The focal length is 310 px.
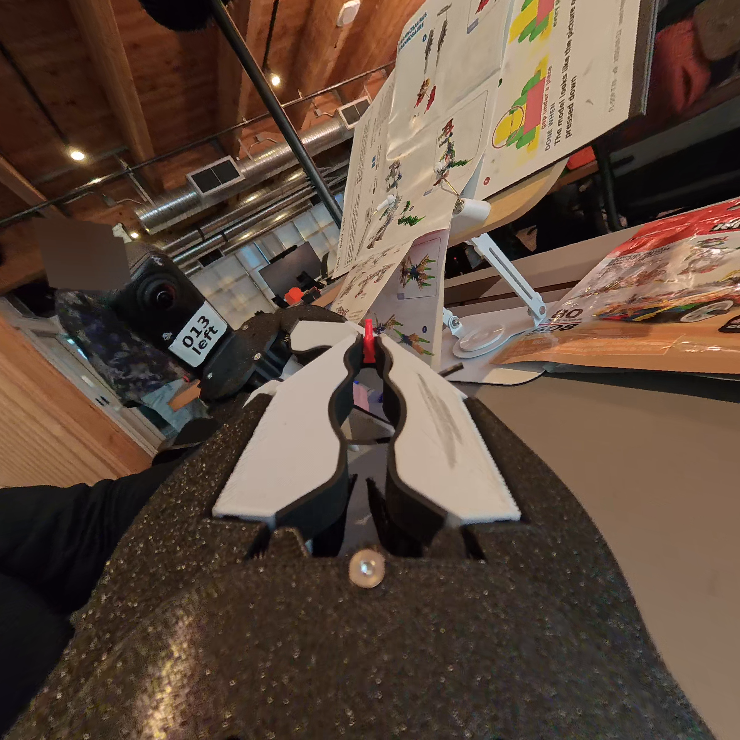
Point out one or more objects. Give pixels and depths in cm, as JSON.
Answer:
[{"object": "propped instruction sheet", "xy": [420, 192], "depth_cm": 34.5}, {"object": "white stand", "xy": [480, 340], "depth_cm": 41.7}, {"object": "small red rod", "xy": [368, 347], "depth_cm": 13.7}]

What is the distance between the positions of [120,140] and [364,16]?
3.567m

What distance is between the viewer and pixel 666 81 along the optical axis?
1.107 metres

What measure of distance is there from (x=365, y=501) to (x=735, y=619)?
0.231 meters

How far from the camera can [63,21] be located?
7.811ft

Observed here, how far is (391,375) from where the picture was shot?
105mm

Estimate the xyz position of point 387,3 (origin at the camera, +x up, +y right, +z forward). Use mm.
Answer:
(4814, 225, 4076)

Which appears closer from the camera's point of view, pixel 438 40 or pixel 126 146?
pixel 438 40

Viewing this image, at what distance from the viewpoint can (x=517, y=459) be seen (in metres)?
0.076

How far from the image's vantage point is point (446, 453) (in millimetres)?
77

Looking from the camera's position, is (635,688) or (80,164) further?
(80,164)

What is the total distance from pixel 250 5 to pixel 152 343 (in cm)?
424.8

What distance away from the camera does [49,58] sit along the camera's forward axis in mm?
2549

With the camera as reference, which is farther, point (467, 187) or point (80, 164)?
point (80, 164)

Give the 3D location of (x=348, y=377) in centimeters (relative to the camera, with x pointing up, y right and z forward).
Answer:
(-0.2, -0.7, 10.4)

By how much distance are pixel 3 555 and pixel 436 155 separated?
56.1 cm

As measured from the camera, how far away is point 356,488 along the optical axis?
32.2 cm

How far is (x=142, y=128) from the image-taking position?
3201mm
